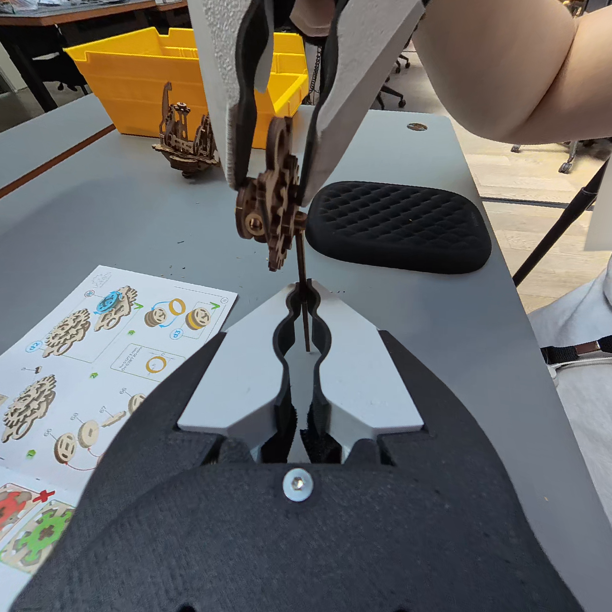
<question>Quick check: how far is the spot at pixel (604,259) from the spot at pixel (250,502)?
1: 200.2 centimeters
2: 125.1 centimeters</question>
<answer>1: 200.2 centimeters</answer>
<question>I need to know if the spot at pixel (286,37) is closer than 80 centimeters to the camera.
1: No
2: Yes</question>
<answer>2: Yes</answer>
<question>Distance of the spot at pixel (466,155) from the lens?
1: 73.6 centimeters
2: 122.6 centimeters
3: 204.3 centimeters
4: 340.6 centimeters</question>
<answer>3: 204.3 centimeters</answer>
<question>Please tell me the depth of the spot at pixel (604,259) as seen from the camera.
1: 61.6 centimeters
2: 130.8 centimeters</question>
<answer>2: 130.8 centimeters</answer>
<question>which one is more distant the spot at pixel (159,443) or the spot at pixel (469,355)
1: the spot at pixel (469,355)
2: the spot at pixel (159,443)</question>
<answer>1: the spot at pixel (469,355)</answer>
